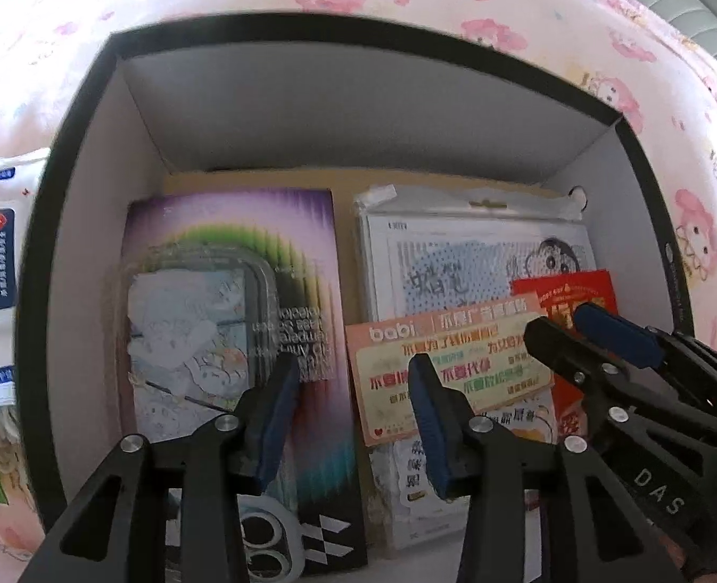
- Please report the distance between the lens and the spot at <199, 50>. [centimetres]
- 9.5 cm
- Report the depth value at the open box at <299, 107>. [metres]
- 0.141 m
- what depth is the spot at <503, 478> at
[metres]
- 0.056 m
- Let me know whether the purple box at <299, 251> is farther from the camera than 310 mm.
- no
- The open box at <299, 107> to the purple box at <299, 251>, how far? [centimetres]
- 7.3 cm
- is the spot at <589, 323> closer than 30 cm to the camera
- yes
